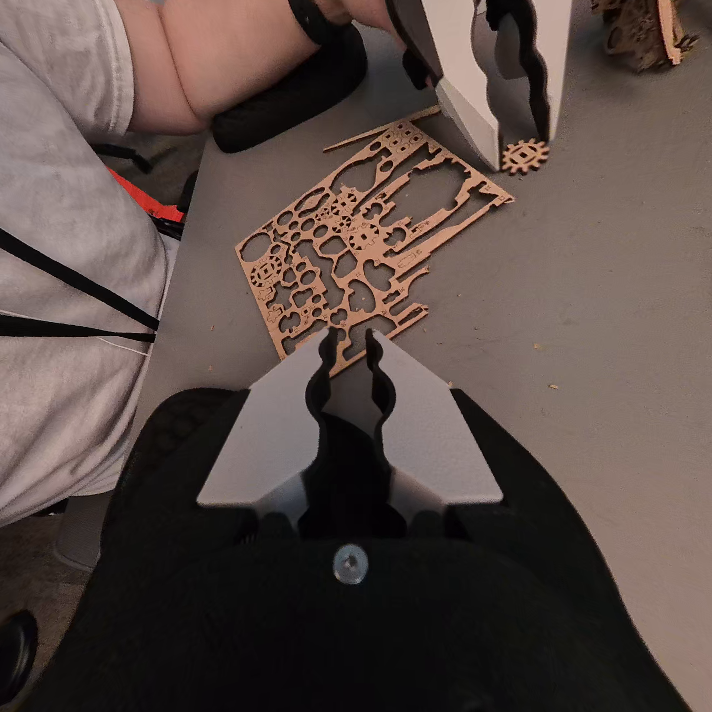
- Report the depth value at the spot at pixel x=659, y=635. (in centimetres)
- 11 cm
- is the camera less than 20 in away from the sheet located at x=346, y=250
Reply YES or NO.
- YES
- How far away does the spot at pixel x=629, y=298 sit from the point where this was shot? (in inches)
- 6 in
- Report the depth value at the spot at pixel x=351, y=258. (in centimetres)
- 22 cm
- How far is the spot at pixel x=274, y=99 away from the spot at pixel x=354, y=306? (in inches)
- 10 in
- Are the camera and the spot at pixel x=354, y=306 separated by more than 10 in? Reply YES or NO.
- NO
